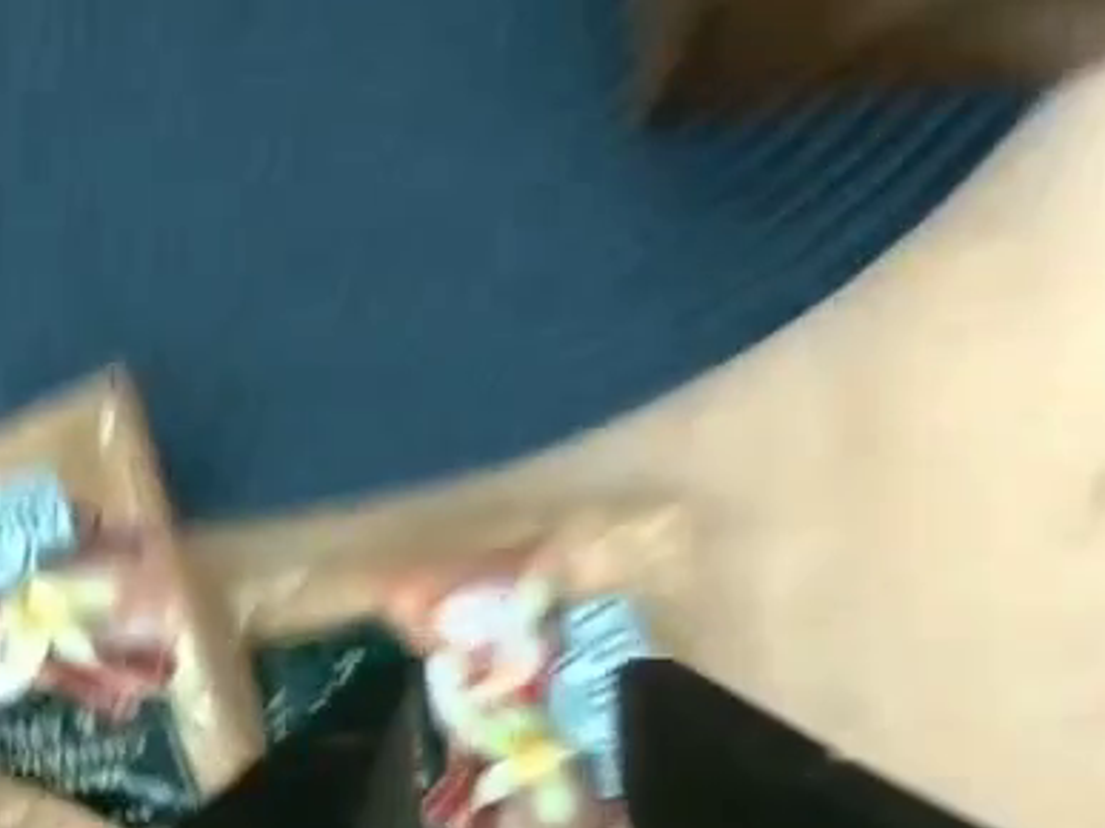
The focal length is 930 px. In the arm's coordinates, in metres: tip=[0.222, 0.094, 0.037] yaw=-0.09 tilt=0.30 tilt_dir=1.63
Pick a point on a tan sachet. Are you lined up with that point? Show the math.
Tan sachet: pixel (44, 669)
Where the gripper would land: (506, 610)
Offset right in the image ≈ -0.077 m
Offset up in the image ≈ -0.009 m
Image right, in the arm's axes = (cos(yaw), sin(yaw)) = (cos(-0.09), sin(-0.09)) = (0.996, -0.090)
Image up, in the arm's axes = (-sin(yaw), cos(yaw)) = (0.090, 0.996)
Move = offset right × image right + offset up × image up = -0.077 × (0.996, -0.090) + (-0.009) × (0.090, 0.996) = (-0.078, -0.002) m
Goal = tip + move = (0.222, 0.094) + (-0.078, -0.002) = (0.144, 0.092) m
Distance to move = √((-0.078)² + (-0.002)²) = 0.078 m
Lined up (within 0.02 m)? 0.078 ≥ 0.02, so no
